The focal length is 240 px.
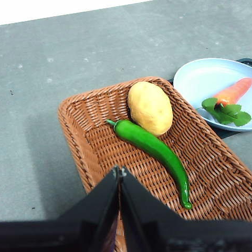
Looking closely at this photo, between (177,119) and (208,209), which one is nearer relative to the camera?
(208,209)

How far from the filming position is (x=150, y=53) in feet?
1.93

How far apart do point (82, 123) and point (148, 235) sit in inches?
13.24

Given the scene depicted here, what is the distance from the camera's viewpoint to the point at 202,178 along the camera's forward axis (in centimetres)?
34.7

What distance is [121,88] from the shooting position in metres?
0.40

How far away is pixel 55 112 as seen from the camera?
0.44 meters

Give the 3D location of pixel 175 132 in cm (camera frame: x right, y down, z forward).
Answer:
(8.0, 1.0, 39.3)

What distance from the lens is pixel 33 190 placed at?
0.34m

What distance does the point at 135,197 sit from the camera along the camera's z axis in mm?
94

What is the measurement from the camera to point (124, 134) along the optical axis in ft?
1.21

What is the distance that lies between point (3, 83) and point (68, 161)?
246 mm

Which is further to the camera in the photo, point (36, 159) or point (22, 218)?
point (36, 159)

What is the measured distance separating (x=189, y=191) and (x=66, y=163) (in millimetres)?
187

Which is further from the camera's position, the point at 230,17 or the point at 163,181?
the point at 230,17

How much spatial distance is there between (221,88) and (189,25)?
27.8 cm

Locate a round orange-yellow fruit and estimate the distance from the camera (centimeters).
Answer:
[149,108], 36.1 centimeters

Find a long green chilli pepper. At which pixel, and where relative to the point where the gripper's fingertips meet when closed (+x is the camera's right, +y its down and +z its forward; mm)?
(154, 149), offset (45, 5, 229)

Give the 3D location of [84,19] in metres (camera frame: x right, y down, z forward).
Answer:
(-0.118, -0.305, 0.684)

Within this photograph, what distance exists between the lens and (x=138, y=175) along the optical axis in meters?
0.35
